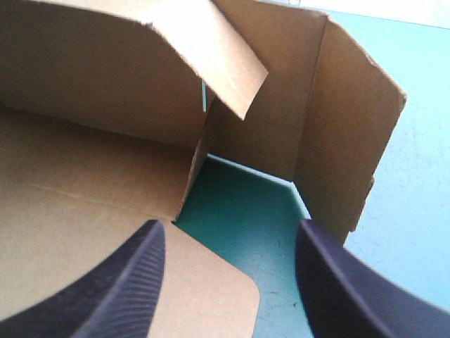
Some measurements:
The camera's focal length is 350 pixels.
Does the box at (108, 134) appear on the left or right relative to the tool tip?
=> left
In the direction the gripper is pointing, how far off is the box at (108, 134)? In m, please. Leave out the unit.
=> 0.292
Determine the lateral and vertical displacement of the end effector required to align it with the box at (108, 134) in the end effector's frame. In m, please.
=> 0.140 to the left; 0.053 down
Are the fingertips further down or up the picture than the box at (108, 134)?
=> down
